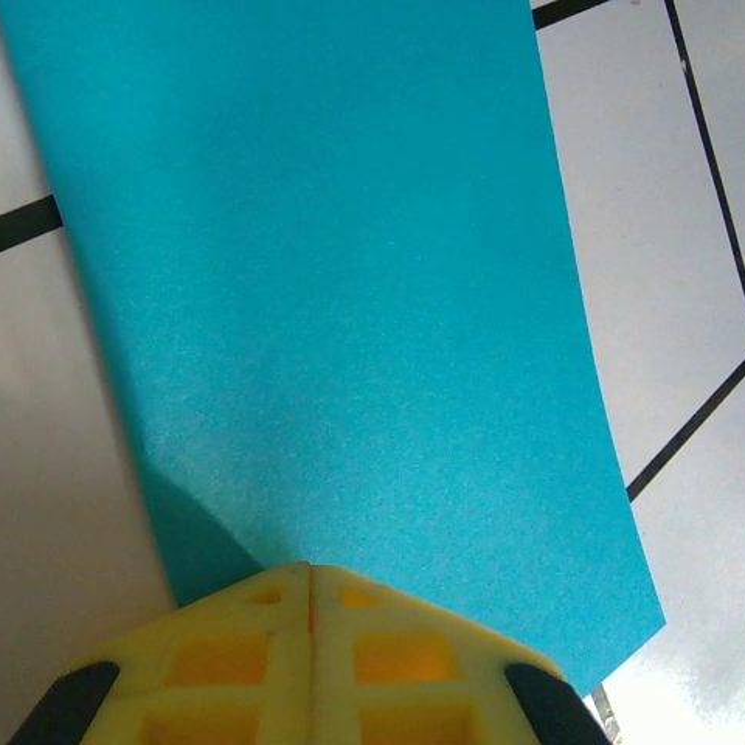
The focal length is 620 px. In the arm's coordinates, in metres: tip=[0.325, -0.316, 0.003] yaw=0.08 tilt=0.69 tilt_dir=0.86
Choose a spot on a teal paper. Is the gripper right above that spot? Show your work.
Teal paper: pixel (311, 197)
Spot straight below the gripper: (296, 596)
Gap right in the image ≈ 0.002 m
Gap up in the image ≈ 0.062 m
Image right, in the arm's axes = (cos(yaw), sin(yaw)) = (cos(0.08), sin(0.08)) = (0.997, 0.080)
Image up, in the arm's axes = (-sin(yaw), cos(yaw)) = (-0.080, 0.997)
Move = gap right * image right + gap up * image up = 0.002 * (0.997, 0.080) + 0.062 * (-0.080, 0.997) = (-0.003, 0.062) m
New position = tip + move = (0.325, -0.316) + (-0.003, 0.062) = (0.322, -0.254) m
Length of the move = sqrt((-0.003)^2 + 0.062^2) = 0.062 m
Lined up (within 0.02 m)? 0.062 >= 0.02, so no
